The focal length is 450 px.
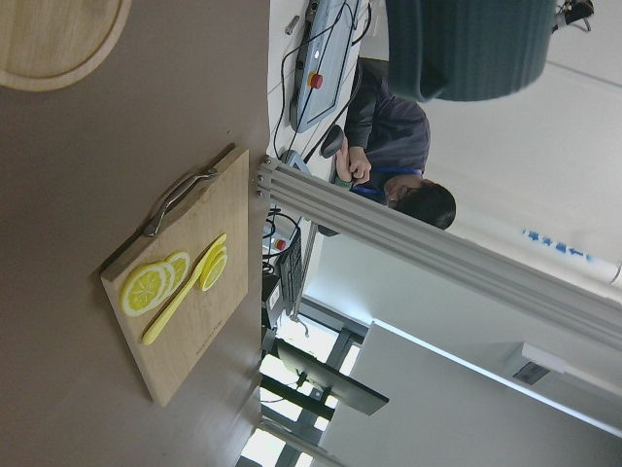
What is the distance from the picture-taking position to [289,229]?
4.028ft

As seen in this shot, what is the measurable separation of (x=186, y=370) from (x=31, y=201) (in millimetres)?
435

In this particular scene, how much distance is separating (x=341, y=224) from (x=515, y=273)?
23.5 centimetres

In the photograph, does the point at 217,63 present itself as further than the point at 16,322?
Yes

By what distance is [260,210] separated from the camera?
2.385 feet

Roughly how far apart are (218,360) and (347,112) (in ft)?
3.030

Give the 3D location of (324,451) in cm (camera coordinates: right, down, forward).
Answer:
(4.3, 73.8, 154.8)

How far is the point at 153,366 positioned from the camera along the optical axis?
1.870 ft

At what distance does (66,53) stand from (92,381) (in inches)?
13.79

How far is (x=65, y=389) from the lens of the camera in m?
0.445

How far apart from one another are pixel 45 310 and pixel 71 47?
0.214m

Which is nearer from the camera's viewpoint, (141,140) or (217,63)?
(141,140)

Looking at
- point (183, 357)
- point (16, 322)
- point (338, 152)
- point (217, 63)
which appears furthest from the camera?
point (338, 152)

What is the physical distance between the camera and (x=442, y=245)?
58.6 cm

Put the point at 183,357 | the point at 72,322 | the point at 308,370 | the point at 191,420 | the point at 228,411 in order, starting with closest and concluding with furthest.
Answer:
the point at 72,322, the point at 183,357, the point at 191,420, the point at 228,411, the point at 308,370

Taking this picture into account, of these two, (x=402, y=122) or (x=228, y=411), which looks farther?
(x=402, y=122)

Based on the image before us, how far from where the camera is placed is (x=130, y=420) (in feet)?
2.022

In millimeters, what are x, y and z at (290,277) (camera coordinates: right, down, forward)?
(-69, 133, 1453)

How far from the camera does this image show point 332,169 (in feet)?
4.977

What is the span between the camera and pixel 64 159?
1.071 feet

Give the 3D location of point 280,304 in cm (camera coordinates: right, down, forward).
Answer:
(-9.2, 20.1, 134.2)

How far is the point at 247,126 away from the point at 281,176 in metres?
0.095

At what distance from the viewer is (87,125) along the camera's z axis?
334 millimetres
